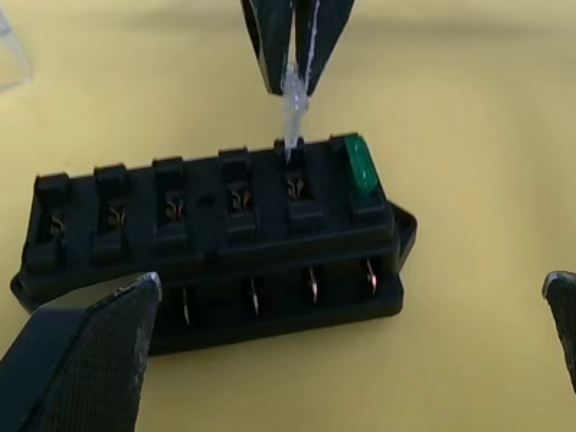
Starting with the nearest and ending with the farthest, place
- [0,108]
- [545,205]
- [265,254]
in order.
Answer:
[265,254] → [545,205] → [0,108]

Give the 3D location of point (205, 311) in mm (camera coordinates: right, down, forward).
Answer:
(-20, 24, 140)

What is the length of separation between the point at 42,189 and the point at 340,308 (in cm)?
8.0

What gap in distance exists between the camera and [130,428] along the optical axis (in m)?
0.086

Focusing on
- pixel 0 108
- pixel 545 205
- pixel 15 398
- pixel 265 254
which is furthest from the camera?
pixel 0 108

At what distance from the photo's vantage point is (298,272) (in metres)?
0.137

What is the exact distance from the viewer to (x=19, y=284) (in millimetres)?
136

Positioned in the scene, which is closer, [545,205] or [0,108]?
[545,205]

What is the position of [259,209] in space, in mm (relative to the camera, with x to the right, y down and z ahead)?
(-7, -1, 137)

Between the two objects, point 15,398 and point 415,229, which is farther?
point 415,229

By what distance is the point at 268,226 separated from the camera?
0.438 ft

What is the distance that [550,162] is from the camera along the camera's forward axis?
183 millimetres

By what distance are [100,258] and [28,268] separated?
0.017 metres

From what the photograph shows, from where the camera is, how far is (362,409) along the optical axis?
131 millimetres

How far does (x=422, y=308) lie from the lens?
15.0cm

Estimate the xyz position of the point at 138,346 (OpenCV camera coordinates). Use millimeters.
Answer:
(-24, 21, 91)

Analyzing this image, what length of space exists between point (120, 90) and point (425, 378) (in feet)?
0.509

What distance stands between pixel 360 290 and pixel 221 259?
0.036m

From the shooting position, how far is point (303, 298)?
0.140 metres

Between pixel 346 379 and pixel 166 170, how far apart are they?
6.9cm

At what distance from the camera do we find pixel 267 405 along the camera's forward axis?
0.133 m
